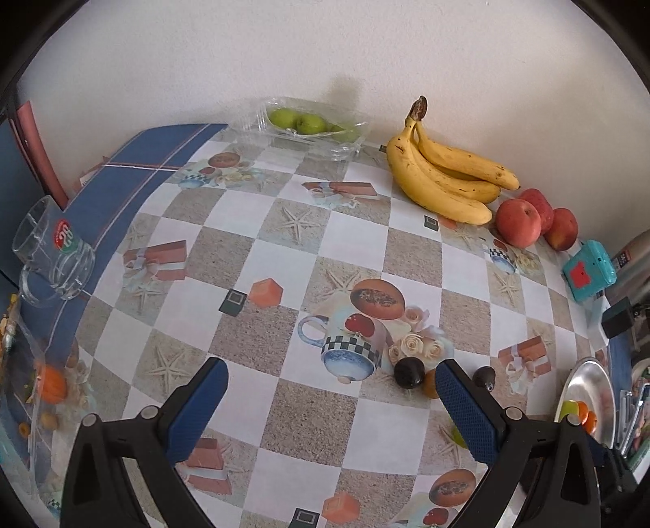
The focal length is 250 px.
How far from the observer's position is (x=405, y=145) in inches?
10.81

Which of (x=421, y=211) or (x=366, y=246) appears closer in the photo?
(x=366, y=246)

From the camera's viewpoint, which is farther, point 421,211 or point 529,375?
point 421,211

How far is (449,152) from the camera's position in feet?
0.910

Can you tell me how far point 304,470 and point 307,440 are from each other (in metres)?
0.027

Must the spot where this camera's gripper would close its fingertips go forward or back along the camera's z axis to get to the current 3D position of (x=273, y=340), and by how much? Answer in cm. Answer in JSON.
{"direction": "forward", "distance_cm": 7.4}

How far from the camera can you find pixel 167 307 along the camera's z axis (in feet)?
0.672

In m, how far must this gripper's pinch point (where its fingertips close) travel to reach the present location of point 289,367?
0.080

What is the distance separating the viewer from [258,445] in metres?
0.161

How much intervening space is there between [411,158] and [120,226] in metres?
0.401

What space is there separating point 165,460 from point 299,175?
0.327 m

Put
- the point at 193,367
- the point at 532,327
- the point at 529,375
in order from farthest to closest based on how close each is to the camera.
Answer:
the point at 532,327
the point at 529,375
the point at 193,367

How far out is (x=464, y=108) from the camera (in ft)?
0.895

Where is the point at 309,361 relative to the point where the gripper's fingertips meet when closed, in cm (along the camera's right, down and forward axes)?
(-1.6, 2.7, 6.9)

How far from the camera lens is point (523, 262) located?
28.1cm

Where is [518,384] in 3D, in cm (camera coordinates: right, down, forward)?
(20.8, 10.8, 20.0)

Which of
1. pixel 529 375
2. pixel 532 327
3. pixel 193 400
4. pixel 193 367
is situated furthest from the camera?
pixel 532 327

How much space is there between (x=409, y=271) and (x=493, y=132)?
0.303m

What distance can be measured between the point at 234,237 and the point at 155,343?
13.5cm

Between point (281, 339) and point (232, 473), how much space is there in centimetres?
12.5

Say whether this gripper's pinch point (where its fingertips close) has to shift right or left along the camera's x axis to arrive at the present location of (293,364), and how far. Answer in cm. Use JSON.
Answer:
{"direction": "left", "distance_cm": 2.9}

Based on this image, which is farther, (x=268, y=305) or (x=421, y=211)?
(x=421, y=211)

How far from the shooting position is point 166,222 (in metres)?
0.245

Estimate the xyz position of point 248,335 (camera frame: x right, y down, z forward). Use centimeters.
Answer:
(-6.9, 4.2, 20.4)

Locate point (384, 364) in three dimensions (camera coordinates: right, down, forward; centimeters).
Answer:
(4.7, 6.8, 20.4)

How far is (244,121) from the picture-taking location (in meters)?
0.307

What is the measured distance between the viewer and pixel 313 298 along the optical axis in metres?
0.226
